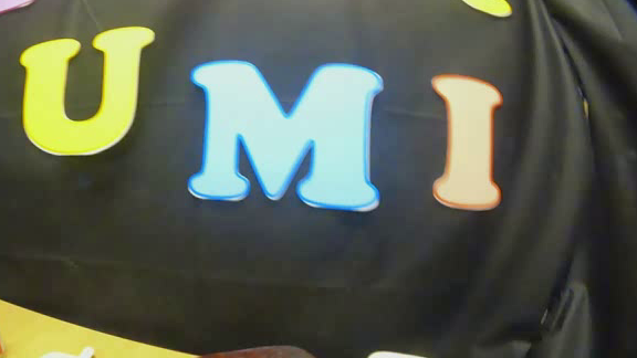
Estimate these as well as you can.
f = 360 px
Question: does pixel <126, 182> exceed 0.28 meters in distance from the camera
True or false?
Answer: True

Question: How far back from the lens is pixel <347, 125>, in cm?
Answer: 62.3 centimeters

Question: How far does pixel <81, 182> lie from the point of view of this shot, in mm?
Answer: 565 millimeters

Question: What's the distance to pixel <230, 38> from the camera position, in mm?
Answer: 589 millimeters

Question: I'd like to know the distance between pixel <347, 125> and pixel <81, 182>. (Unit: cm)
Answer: 51.4 centimeters

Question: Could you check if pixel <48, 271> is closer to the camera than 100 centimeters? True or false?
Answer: True

